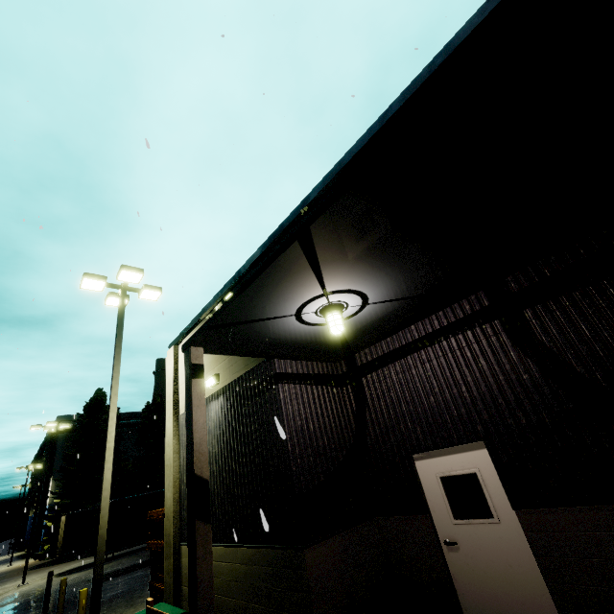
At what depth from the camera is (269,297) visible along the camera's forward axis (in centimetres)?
434

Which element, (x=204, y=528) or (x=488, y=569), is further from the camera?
(x=488, y=569)

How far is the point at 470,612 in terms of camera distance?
5020 millimetres

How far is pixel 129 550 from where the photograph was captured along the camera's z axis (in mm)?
25047

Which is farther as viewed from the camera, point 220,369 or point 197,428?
point 220,369

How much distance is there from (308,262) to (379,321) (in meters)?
2.75

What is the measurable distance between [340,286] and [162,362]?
65.7 metres

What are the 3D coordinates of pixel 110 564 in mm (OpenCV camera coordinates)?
(-12991, 17057, 20328)

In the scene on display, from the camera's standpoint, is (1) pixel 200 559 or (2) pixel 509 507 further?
(2) pixel 509 507

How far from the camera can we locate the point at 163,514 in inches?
391

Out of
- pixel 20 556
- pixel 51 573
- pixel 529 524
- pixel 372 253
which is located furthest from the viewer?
pixel 20 556

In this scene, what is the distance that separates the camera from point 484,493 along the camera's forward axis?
5.13 metres

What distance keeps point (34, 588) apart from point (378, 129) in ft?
95.4

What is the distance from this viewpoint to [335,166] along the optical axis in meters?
5.98

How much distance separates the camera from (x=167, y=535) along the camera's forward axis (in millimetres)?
8828

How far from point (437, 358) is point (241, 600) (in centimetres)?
625

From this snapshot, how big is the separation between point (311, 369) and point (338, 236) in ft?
14.6

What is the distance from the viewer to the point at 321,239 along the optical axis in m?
3.44

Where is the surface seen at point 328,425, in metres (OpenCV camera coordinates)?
(0.48, 2.62, 6.80)

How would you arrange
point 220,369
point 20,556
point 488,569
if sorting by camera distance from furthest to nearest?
point 20,556 > point 220,369 > point 488,569

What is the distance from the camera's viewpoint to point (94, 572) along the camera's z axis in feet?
23.7

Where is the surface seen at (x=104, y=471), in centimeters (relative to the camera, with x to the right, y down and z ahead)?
(-540, 438, 817)

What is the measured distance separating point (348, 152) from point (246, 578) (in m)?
8.62
